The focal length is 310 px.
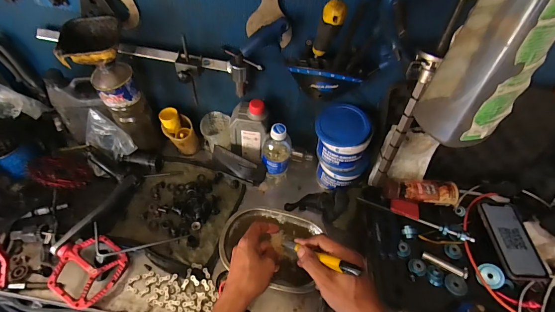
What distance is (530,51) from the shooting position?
202 millimetres

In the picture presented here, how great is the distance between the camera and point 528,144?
59.2 centimetres

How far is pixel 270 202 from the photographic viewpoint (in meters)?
0.833

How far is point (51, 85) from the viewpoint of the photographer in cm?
60.6

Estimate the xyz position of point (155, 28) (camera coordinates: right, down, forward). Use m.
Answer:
(-0.223, -0.233, 0.557)

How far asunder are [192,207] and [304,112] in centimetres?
31.7

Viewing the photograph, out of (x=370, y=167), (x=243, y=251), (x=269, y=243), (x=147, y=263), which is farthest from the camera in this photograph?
(x=370, y=167)

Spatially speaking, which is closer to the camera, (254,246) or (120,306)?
(254,246)

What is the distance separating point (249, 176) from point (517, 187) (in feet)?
1.821

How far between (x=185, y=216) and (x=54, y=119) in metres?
0.425

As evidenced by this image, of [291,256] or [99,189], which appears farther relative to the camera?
[99,189]

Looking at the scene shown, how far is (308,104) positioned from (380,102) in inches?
5.53

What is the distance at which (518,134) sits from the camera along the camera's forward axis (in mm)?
595

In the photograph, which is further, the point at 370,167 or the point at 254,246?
the point at 370,167

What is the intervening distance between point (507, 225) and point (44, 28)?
3.153ft

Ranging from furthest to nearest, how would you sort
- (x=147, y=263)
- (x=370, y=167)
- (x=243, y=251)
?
(x=370, y=167)
(x=147, y=263)
(x=243, y=251)

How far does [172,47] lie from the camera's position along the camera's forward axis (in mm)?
590

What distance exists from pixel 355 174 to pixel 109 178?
555 millimetres

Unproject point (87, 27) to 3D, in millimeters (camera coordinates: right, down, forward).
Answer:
(-323, -220, 520)

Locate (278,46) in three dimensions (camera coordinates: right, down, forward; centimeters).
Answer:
(0.1, -18.1, 50.3)

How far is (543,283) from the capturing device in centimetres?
53.1

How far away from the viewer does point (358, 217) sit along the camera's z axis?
0.645 m

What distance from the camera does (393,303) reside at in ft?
1.741
